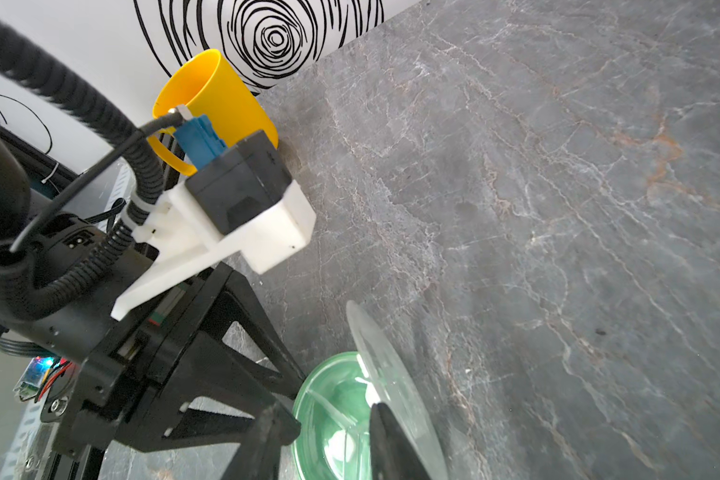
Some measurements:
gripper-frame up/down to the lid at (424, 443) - down: 6.4 centimeters
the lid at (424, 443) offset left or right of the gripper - right: 4.8 centimeters
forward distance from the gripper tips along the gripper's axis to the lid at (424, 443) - 3.4 centimeters
